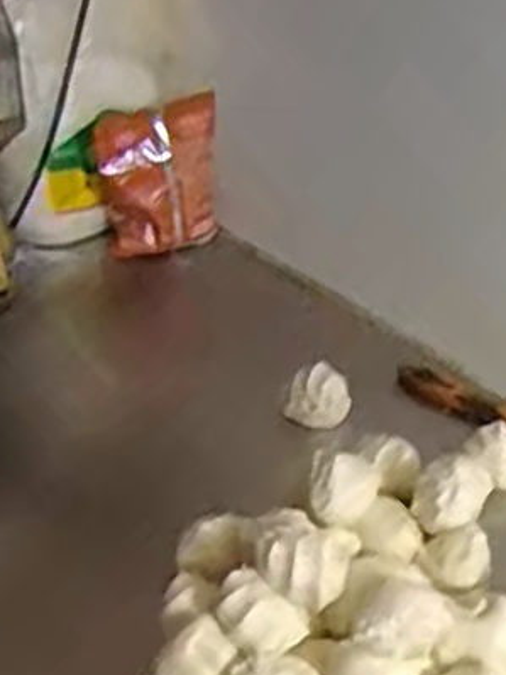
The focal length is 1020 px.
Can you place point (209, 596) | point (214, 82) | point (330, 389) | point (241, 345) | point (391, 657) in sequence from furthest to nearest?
point (241, 345), point (214, 82), point (330, 389), point (209, 596), point (391, 657)

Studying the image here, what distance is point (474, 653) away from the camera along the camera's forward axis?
651 millimetres

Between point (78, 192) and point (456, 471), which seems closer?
point (456, 471)

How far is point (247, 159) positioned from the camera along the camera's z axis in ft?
3.696

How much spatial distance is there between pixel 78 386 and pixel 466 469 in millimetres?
557

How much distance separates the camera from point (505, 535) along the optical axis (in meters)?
0.865

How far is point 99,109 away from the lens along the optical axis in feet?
3.554

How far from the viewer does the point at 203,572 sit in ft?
2.405

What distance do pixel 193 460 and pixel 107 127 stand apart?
0.410 meters

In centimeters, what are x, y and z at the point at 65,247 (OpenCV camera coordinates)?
(-19.9, -9.1, 114.5)

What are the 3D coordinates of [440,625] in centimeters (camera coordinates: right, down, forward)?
(12.2, 18.5, 63.5)

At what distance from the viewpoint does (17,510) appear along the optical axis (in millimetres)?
1200

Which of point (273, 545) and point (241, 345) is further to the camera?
point (241, 345)

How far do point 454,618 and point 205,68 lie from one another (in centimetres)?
68.1

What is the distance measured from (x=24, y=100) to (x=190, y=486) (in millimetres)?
504

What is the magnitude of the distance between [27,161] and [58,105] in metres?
0.061

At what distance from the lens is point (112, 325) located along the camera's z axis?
1.192m

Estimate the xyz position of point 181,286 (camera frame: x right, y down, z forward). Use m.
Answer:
(-0.078, -0.054, 1.182)

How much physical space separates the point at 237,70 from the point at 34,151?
0.223m

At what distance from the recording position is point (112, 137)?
3.569 feet

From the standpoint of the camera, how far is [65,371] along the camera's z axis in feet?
3.788

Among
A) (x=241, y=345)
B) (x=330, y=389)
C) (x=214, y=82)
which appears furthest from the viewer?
(x=241, y=345)

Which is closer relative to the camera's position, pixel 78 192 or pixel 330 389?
pixel 330 389
